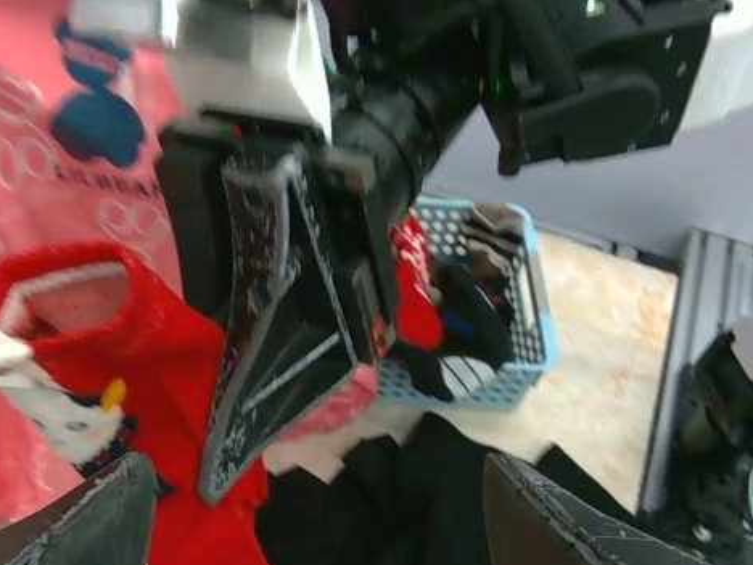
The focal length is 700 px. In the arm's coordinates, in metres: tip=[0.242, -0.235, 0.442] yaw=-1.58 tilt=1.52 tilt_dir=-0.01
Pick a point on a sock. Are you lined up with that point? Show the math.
Sock: at (187, 482)
Going straight down, the gripper lands: below the picture
Gap right in the picture ≈ -0.051 m
Gap up in the picture ≈ 0.053 m
Picture right, in the arm's axes = (cos(yaw), sin(yaw)) = (cos(-1.58), sin(-1.58)) = (-0.009, -1.000)
Picture up, in the arm's axes = (-sin(yaw), cos(yaw)) = (1.000, -0.009)
Move = gap right * picture right + gap up * picture up = -0.051 * (-0.009, -1.000) + 0.053 * (1.000, -0.009) = (0.053, 0.051) m
Target = tip + move = (0.242, -0.235) + (0.053, 0.051) = (0.295, -0.184) m
Distance to move = sqrt(0.053^2 + 0.051^2) = 0.074 m
Lined up (within 0.02 m)? 0.074 >= 0.02, so no
